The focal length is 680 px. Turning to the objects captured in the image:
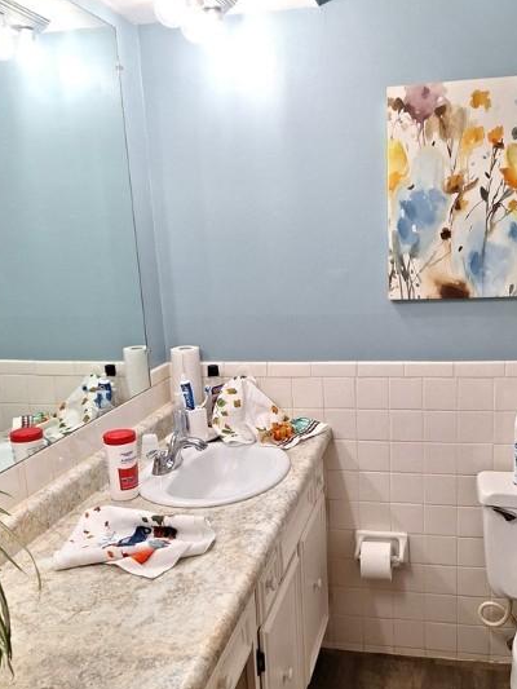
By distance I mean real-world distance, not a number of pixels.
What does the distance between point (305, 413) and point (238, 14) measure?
129cm

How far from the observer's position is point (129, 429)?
1.95 meters

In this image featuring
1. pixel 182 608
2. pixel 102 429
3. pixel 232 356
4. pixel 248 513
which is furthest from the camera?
pixel 232 356

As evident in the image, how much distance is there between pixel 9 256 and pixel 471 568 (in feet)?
5.71

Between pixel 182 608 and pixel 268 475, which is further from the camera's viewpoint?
pixel 268 475

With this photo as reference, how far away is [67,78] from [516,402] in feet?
5.37

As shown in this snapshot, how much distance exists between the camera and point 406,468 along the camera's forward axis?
89.0 inches

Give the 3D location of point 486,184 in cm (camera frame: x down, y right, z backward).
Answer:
(-48, 69, -204)

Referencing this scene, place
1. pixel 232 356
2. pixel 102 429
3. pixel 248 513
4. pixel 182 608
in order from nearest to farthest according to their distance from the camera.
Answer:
pixel 182 608, pixel 248 513, pixel 102 429, pixel 232 356

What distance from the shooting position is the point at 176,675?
1045 mm

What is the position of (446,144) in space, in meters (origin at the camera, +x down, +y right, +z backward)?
(-0.60, 0.57, -2.05)

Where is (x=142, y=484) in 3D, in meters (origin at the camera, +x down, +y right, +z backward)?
(0.38, -0.31, -1.83)

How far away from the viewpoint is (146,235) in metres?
2.35

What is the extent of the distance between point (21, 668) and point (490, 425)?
1.58 metres

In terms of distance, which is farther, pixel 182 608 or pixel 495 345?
pixel 495 345

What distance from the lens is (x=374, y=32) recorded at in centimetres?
209

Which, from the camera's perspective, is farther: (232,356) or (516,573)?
(232,356)

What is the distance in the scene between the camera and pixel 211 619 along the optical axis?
3.91 ft

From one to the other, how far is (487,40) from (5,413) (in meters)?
1.68

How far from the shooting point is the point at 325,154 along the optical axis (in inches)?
86.0

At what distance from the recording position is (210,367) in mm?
2396

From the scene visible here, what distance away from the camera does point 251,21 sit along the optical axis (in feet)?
7.16

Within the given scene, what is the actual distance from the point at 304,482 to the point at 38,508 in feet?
2.31
